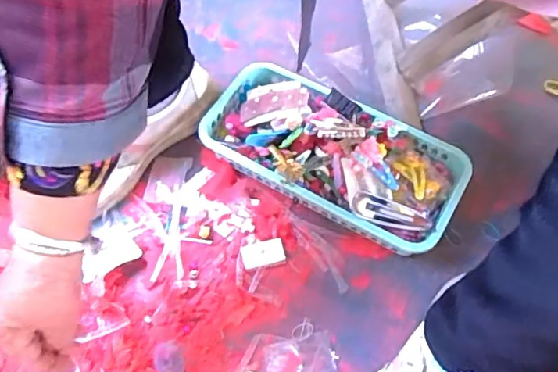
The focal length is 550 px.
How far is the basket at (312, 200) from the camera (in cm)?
56.8
